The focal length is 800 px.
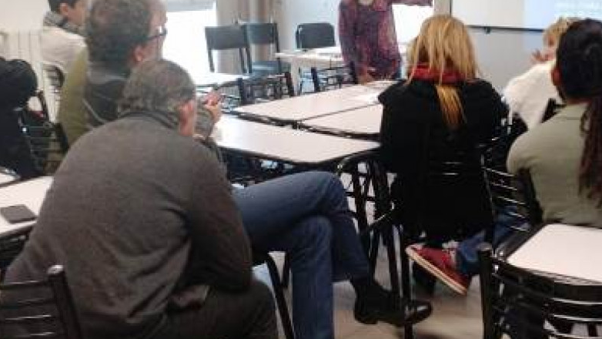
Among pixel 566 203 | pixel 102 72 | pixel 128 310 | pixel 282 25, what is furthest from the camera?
pixel 282 25

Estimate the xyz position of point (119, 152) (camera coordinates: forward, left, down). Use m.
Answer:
(1.79, 0.39, -0.04)

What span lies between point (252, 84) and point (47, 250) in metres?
2.57

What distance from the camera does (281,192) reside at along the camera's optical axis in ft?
8.39

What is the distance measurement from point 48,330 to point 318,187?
1055 millimetres

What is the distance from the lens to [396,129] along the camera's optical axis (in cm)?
289

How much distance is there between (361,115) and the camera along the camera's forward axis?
11.6 ft

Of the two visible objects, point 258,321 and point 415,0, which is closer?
point 258,321

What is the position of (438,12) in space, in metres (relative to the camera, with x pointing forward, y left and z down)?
(6.14, -1.06, -1.21)

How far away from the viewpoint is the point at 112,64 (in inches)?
106

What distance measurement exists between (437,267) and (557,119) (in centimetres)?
92

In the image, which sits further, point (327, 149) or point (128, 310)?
point (327, 149)

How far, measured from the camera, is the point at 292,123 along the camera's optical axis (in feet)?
11.3

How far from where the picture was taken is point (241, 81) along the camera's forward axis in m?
4.19

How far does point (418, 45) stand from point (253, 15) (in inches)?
185

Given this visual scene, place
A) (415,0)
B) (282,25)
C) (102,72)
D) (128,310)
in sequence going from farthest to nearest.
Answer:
(282,25), (415,0), (102,72), (128,310)

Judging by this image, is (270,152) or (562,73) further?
(270,152)

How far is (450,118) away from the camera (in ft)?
9.34

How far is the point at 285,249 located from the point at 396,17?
4.37 metres

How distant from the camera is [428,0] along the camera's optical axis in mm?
4998

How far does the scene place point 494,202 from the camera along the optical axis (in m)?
2.69

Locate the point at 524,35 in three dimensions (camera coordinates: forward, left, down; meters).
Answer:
(5.60, -1.59, -0.96)

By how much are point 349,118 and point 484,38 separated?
271cm
